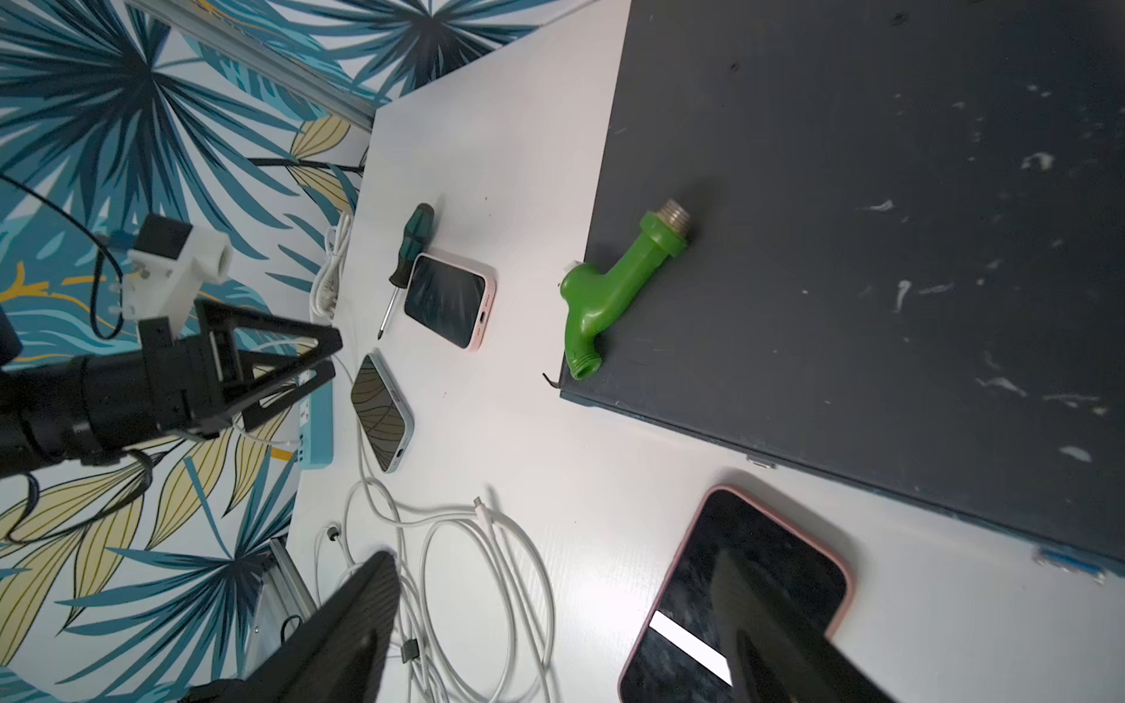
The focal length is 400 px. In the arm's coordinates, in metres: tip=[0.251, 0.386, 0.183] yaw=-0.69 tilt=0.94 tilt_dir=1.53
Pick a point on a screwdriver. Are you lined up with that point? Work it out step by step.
Screwdriver: at (419, 225)
Where the gripper would land, going straight down: (740, 504)
Offset right in the image: about -0.325 m
Offset up in the image: about 0.262 m
Image right, in the arm's axes = (cos(yaw), sin(yaw)) = (cos(-0.69), sin(-0.69)) = (0.771, -0.637)
Image up, in the arm's axes = (-sin(yaw), cos(yaw)) = (0.637, 0.771)
Move = offset right * image right + offset up * image up = -0.325 * (0.771, -0.637) + 0.262 * (0.637, 0.771) = (-0.084, 0.409) m
New position = tip + move = (0.251, 0.386) + (-0.084, 0.409) = (0.167, 0.795) m
Length of the move = sqrt((-0.084)^2 + 0.409^2) = 0.418 m
Lined up (within 0.02 m)? 0.418 >= 0.02, so no
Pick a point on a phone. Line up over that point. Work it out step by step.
Phone: at (451, 291)
Where the gripper would land, going straight down: (740, 504)
Offset right in the image: about -0.274 m
Offset up in the image: about 0.178 m
Image right, in the arm's axes = (cos(yaw), sin(yaw)) = (cos(-0.69), sin(-0.69)) = (0.771, -0.637)
Image up, in the arm's axes = (-sin(yaw), cos(yaw)) = (0.637, 0.771)
Move = offset right * image right + offset up * image up = -0.274 * (0.771, -0.637) + 0.178 * (0.637, 0.771) = (-0.098, 0.312) m
New position = tip + move = (0.251, 0.386) + (-0.098, 0.312) = (0.153, 0.698) m
Length of the move = sqrt((-0.098)^2 + 0.312^2) = 0.327 m
Lined up to begin with (within 0.02 m)? 0.327 >= 0.02, so no
